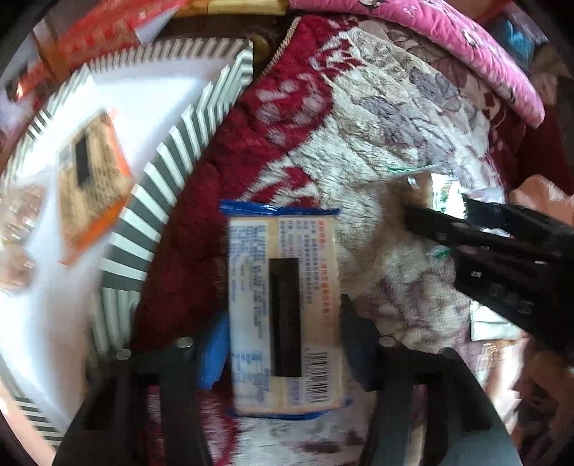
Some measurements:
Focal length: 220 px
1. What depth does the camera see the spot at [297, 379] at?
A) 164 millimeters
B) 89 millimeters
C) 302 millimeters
B
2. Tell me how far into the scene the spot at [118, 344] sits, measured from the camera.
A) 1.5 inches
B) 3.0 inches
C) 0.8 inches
B
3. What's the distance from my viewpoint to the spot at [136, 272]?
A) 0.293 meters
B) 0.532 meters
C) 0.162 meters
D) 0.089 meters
D
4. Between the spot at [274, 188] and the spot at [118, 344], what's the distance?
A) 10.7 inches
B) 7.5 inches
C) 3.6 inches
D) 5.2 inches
D
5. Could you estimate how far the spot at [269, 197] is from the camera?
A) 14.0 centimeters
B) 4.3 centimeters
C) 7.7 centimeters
A
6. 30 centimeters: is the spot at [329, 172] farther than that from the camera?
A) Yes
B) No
B
